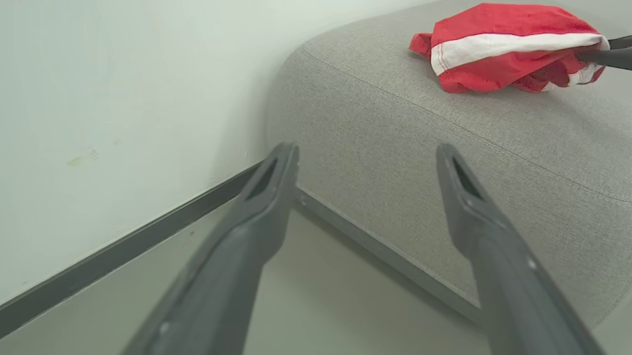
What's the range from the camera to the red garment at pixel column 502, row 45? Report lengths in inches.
That's 15.7 in.

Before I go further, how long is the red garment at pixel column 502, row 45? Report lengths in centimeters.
It measures roughly 23.4 cm.

